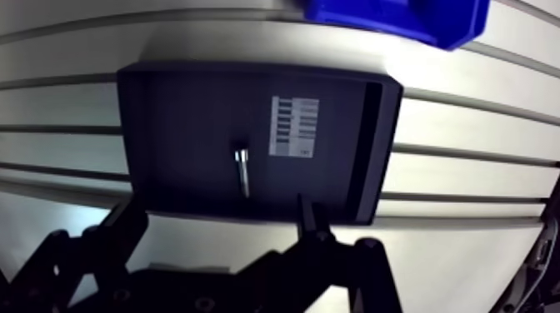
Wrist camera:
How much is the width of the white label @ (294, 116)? 3.6 centimeters
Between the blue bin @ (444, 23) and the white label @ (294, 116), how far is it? 13.4 centimeters
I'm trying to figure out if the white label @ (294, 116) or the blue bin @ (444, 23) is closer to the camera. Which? the blue bin
